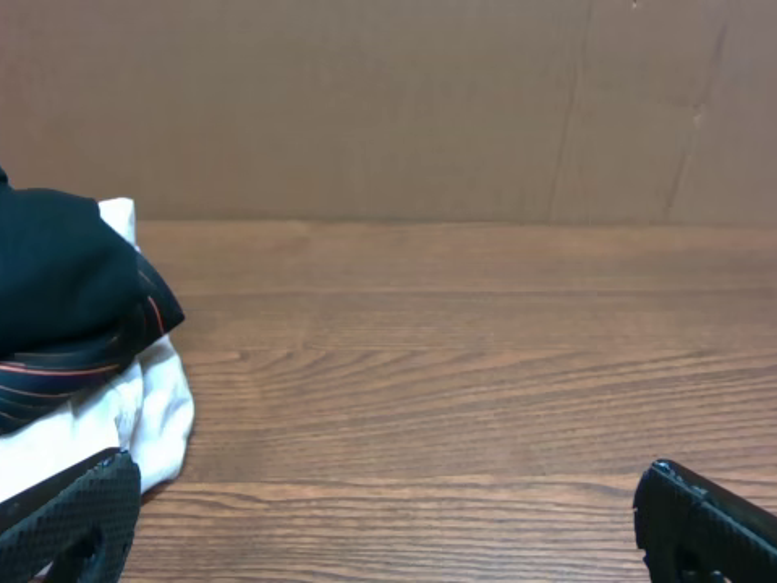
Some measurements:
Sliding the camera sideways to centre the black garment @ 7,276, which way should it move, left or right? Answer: left
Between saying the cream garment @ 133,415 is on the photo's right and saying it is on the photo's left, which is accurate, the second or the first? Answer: the second
